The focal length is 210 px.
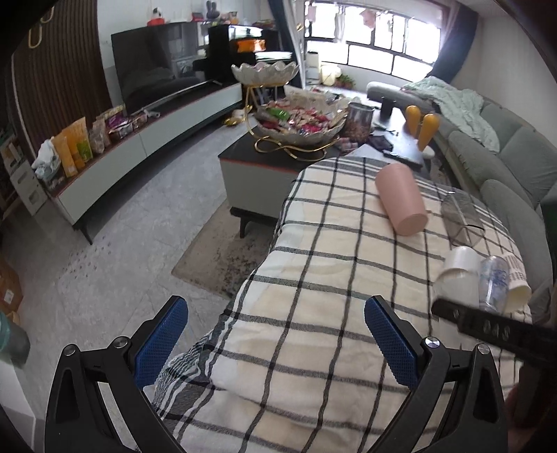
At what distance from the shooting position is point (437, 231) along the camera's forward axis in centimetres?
30.3

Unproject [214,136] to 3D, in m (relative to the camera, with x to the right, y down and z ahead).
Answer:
(-0.543, -0.887, 1.679)

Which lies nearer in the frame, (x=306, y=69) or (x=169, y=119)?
(x=169, y=119)

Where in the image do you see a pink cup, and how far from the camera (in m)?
(400,199), 0.276 m

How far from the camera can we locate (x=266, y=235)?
3.039ft

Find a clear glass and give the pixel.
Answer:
(461, 216)

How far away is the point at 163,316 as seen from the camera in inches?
3.19

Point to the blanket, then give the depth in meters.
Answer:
[313,314], 0.227 meters

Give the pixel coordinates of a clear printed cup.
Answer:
(493,279)

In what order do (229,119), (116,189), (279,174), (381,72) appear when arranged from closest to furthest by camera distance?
(279,174) < (116,189) < (229,119) < (381,72)

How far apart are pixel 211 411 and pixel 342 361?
145 millimetres

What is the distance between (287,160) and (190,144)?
1.376 metres

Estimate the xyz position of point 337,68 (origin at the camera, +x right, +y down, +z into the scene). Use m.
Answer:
(1.237, -3.390, 3.161)

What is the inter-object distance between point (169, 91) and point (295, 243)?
1876 mm

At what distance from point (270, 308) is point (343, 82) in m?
4.622

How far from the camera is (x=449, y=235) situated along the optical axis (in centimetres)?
29.2

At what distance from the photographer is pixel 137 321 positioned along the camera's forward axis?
2.174 ft

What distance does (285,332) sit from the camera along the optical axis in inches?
8.42

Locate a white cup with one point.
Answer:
(460, 275)

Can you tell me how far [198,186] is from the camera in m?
1.204

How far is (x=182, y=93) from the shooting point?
4.905 ft

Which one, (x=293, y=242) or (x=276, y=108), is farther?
(x=276, y=108)

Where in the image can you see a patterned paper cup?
[519,282]
